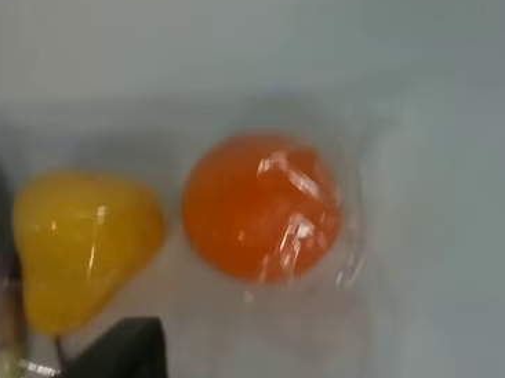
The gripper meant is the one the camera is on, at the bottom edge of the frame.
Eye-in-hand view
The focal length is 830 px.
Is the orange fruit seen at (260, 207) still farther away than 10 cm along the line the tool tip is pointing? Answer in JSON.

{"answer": true}

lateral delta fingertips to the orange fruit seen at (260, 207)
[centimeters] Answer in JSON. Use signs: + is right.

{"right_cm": -5.3}

